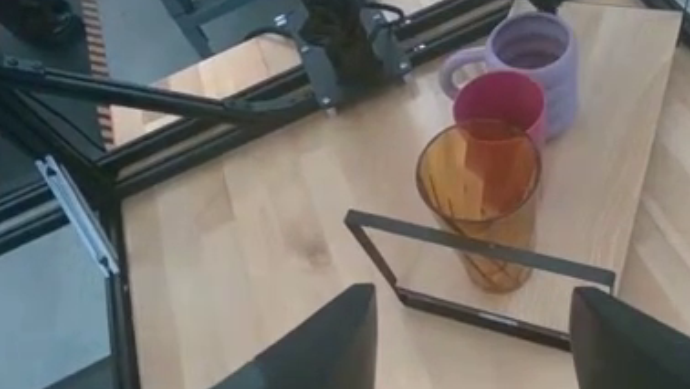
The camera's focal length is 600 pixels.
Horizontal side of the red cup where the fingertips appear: left
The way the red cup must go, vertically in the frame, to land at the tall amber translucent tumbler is down.
